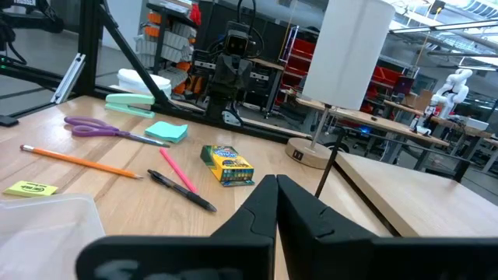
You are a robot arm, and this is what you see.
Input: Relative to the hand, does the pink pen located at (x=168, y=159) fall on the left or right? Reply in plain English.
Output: The lateral correction needed for the pink pen located at (x=168, y=159) is to the left.
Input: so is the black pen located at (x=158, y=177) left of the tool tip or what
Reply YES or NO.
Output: YES.
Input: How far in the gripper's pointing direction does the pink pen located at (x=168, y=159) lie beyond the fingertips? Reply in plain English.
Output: Projected onto the approach axis, the distance from the fingertips to the pink pen located at (x=168, y=159) comes to 13.5 in.
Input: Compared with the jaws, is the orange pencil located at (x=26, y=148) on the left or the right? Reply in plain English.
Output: Compared with the jaws, the orange pencil located at (x=26, y=148) is off to the left.
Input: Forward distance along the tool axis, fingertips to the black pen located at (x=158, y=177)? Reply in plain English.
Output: Counting only the direction the gripper points, the black pen located at (x=158, y=177) is ahead of the jaw tips by 10.5 in.
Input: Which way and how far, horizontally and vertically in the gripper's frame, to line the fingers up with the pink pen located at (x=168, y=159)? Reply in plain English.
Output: The in-plane displacement from the gripper axis to the pink pen located at (x=168, y=159) amounts to 6.6 in to the left and 5.7 in down.
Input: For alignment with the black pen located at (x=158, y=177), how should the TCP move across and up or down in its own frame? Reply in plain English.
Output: To line the gripper up with the black pen located at (x=158, y=177) in its own frame, it should move 6.3 in to the left and 5.6 in down.
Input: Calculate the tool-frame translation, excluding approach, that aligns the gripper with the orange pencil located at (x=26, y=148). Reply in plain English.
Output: To center the orange pencil located at (x=26, y=148) on the tool axis, the gripper moves 13.9 in to the left and 3.5 in down.
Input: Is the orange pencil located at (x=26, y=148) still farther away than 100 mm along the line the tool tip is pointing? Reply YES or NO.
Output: YES.
